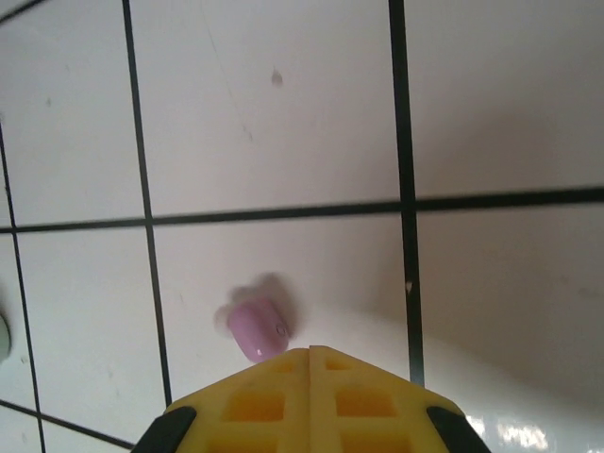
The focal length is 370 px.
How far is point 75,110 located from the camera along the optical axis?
15.9cm

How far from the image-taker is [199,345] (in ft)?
0.460

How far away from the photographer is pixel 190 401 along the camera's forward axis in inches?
2.58

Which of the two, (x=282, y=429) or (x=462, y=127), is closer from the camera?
(x=282, y=429)

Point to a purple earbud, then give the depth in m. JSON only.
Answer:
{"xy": [257, 330], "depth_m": 0.115}

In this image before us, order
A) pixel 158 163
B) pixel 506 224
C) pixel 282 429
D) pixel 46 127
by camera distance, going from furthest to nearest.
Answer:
pixel 46 127 > pixel 158 163 > pixel 506 224 > pixel 282 429

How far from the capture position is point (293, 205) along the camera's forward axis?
0.116 meters

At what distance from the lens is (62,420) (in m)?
0.189

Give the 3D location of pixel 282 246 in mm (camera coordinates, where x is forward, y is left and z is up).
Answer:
(119, 6, -5)

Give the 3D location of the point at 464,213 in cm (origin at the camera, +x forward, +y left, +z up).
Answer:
(9.4, -4.1, 0.4)

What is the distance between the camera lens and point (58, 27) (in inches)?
6.23

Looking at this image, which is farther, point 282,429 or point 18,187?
point 18,187

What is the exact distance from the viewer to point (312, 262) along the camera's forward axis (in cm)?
11.5

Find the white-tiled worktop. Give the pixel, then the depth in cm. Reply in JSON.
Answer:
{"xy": [284, 113], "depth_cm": 11.4}

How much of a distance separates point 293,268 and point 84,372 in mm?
129

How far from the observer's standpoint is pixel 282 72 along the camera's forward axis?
11.3 centimetres

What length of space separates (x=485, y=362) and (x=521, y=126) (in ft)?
0.195

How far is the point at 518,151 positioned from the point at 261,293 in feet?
0.278

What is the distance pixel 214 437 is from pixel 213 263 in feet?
0.264
